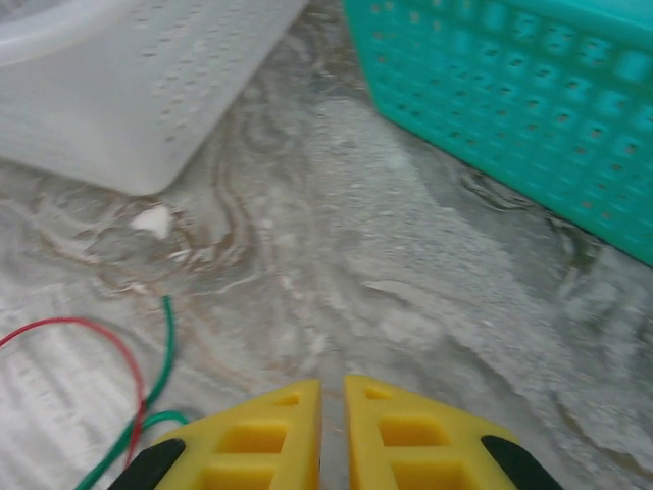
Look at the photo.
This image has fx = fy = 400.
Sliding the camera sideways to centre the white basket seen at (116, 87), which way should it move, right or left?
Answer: left
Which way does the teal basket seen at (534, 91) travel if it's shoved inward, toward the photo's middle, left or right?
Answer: left
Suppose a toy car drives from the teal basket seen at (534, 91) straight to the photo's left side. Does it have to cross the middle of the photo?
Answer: yes
